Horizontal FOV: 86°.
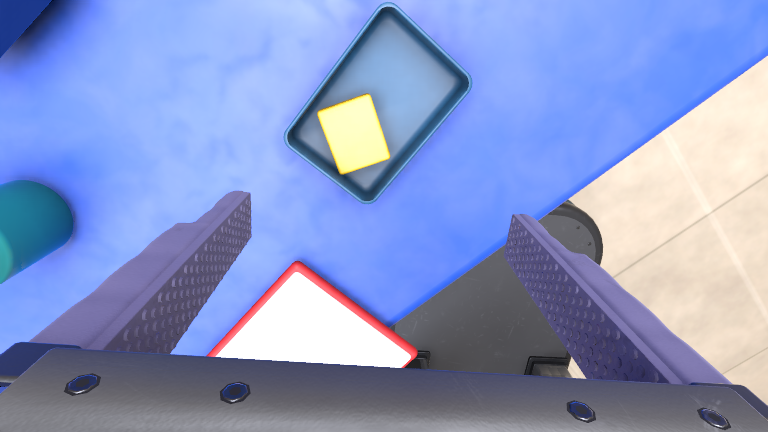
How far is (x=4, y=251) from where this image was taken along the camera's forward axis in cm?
29.1

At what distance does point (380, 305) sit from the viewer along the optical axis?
0.41m

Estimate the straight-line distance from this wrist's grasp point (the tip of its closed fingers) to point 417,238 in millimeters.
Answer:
181

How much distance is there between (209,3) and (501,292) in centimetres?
83.5

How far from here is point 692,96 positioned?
35.3 cm

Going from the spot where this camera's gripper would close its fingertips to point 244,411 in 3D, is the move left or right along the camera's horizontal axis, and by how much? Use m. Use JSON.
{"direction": "left", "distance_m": 0.021}

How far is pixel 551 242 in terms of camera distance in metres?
0.17

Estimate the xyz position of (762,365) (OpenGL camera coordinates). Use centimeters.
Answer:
(131.0, -51.8, -143.3)

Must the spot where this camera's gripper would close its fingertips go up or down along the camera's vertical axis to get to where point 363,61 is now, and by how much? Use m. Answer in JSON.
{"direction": "up", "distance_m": 0.127}

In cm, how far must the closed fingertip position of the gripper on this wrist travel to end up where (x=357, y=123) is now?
14.5

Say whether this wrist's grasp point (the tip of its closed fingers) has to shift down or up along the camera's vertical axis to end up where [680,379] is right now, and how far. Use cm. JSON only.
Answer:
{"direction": "down", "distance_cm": 3.4}

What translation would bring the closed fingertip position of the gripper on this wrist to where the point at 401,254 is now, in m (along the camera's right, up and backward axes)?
(0.018, -0.032, -0.182)

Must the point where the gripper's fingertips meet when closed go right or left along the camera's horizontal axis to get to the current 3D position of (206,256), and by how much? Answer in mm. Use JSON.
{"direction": "left", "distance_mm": 62}

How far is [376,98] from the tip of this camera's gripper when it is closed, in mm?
163

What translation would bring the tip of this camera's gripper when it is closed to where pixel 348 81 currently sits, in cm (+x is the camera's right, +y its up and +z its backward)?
(-2.7, 11.2, -12.3)

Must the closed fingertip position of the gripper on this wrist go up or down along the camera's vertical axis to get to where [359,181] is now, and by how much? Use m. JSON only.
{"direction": "up", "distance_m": 0.035}

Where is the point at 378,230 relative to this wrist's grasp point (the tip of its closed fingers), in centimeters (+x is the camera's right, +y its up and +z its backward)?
(-0.4, -0.9, -17.2)

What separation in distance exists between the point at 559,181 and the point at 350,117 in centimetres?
19.6

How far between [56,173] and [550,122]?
1.377ft

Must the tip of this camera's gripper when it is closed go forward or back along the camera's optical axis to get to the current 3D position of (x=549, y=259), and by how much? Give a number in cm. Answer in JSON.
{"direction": "back", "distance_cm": 4.5}
